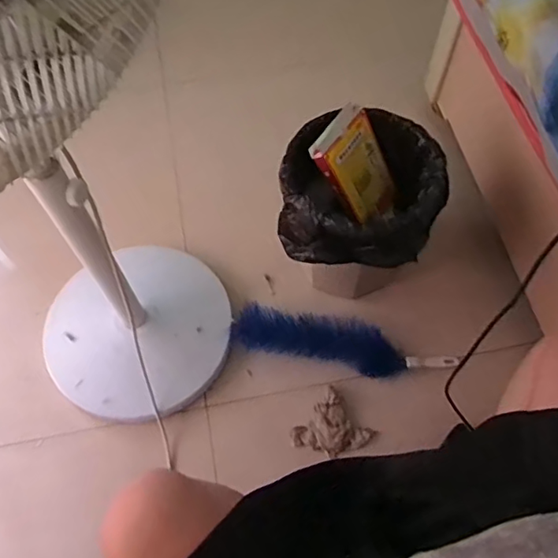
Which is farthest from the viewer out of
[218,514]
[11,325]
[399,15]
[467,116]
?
[399,15]

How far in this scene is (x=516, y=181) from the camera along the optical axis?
1.105 meters

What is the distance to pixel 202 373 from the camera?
3.192ft

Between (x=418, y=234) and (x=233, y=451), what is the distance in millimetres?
489

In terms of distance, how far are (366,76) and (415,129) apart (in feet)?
2.818

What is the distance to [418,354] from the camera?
1.034 meters

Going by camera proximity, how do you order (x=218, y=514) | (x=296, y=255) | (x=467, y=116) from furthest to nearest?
(x=467, y=116)
(x=296, y=255)
(x=218, y=514)

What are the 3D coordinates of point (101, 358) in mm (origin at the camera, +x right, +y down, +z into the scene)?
(-316, 141, 957)

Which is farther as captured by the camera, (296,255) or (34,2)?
(296,255)

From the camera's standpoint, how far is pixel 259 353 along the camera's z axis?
102.2 cm

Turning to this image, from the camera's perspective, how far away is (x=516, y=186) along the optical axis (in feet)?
3.623

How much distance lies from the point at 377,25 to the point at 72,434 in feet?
4.662

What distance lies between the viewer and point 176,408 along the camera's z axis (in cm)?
94.4

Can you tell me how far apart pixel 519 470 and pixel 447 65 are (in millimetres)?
1006

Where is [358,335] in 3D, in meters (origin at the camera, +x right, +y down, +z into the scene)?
(0.147, 0.105, 0.999)

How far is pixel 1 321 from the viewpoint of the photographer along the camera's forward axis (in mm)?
1069

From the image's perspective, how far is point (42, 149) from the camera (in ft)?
1.279

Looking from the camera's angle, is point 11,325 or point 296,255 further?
point 11,325

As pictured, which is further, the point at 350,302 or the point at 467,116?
the point at 467,116

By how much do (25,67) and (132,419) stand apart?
0.713m

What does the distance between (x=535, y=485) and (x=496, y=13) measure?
25.61 inches

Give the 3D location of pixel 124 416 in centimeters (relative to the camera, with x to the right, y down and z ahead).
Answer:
(-26.7, 23.7, 92.7)

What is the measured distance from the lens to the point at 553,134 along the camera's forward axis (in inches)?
28.21
